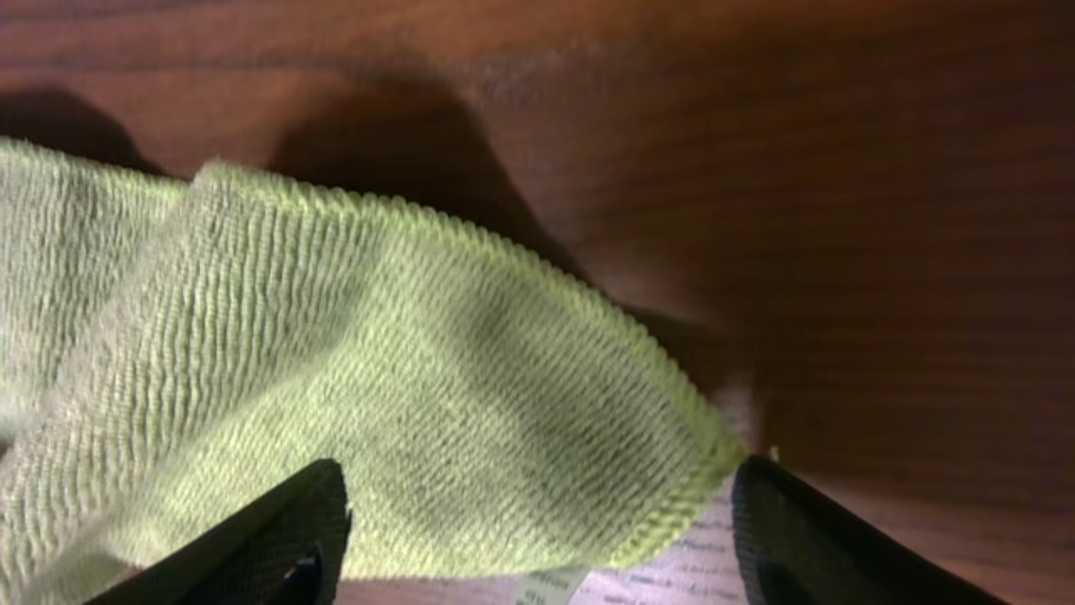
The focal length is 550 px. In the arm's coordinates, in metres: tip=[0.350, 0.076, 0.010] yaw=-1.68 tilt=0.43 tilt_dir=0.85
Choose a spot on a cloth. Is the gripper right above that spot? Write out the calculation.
Cloth: pixel (262, 325)
Going straight down, the gripper lands at: (556, 465)
Gap right in the image ~ -0.056 m
Gap up in the image ~ 0.027 m
Image right, in the arm's axes = (cos(yaw), sin(yaw)) = (cos(-1.68), sin(-1.68)) = (-0.109, -0.994)
Image up, in the arm's axes = (-sin(yaw), cos(yaw)) = (0.994, -0.109)
Move = gap right * image right + gap up * image up = -0.056 * (-0.109, -0.994) + 0.027 * (0.994, -0.109) = (0.033, 0.053) m
New position = tip + move = (0.350, 0.076) + (0.033, 0.053) = (0.383, 0.129) m
Distance to move = sqrt(0.033**2 + 0.053**2) = 0.062 m
Lined up (within 0.02 m)? 0.062 >= 0.02, so no
